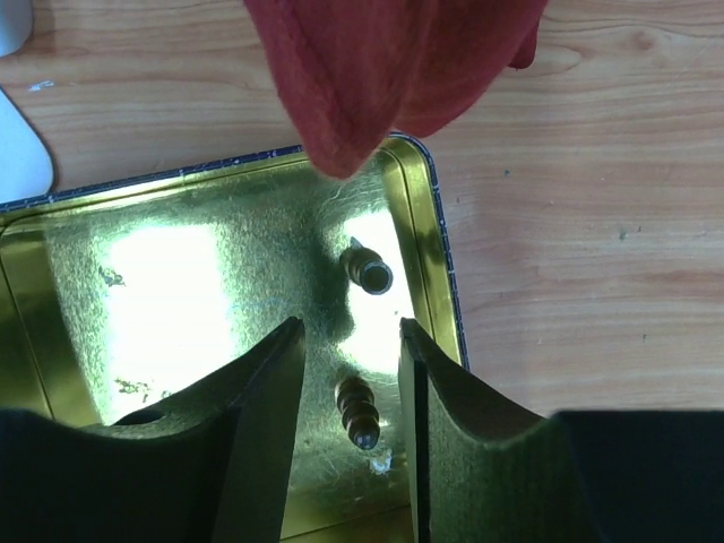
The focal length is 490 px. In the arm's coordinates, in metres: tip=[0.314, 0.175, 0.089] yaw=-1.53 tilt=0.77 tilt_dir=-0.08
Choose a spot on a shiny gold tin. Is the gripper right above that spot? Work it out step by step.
Shiny gold tin: pixel (103, 289)
Where the gripper would land: (339, 296)
Error right in the image ≈ -0.100 m
Error up in the image ≈ 0.006 m
Image right, in the arm's axes = (cos(yaw), sin(yaw)) = (cos(-1.53), sin(-1.53)) = (0.041, -0.999)
Image up, in the arm's axes = (-sin(yaw), cos(yaw)) = (0.999, 0.041)
Move = error right * image right + error up * image up = -0.100 * (0.041, -0.999) + 0.006 * (0.999, 0.041) = (0.002, 0.100) m
Goal = tip + move = (0.314, 0.175) + (0.002, 0.100) = (0.316, 0.275) m
Length of the move = sqrt(0.002^2 + 0.100^2) = 0.100 m
Lined up (within 0.02 m)? 0.100 >= 0.02, so no
